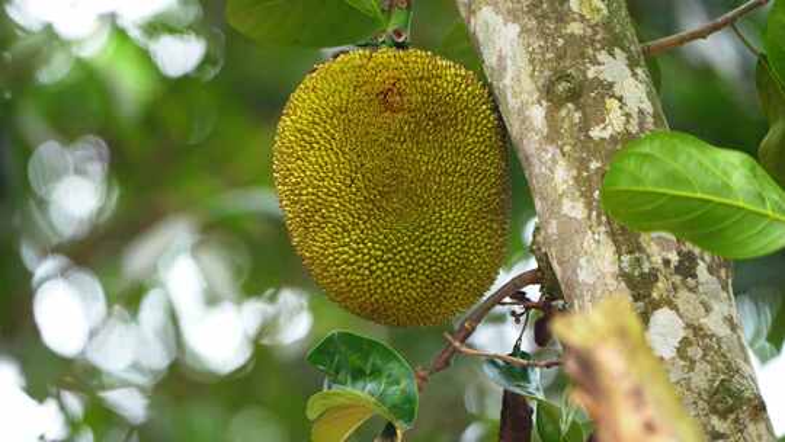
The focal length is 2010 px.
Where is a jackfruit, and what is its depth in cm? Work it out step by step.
Pixel: (396, 185)
Edges: (361, 51), (431, 324)
Size in the image = √((431 − 361)² + (324 − 51)²) = 282 px
Physical size ≈ 33.4 cm
Depth = focal length × physical size / size in the image = 2010 × 33.4 / 282 = 238.1 cm
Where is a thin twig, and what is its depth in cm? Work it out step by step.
Pixel: (474, 322)
Edges: (417, 380), (537, 269)
Size in the image = √((537 − 417)² + (380 − 269)²) = 163 px
Physical size ≈ 18.7 cm
Depth = focal length × physical size / size in the image = 2010 × 18.7 / 163 = 230.6 cm
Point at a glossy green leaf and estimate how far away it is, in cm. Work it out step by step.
Pixel: (369, 372)
Edges: (321, 340), (416, 404)
Size in the image = √((416 − 321)² + (404 − 340)²) = 115 px
Physical size ≈ 13.0 cm
Depth = focal length × physical size / size in the image = 2010 × 13.0 / 115 = 227.2 cm
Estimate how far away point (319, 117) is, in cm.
239.9
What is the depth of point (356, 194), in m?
2.373
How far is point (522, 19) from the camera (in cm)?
211.8
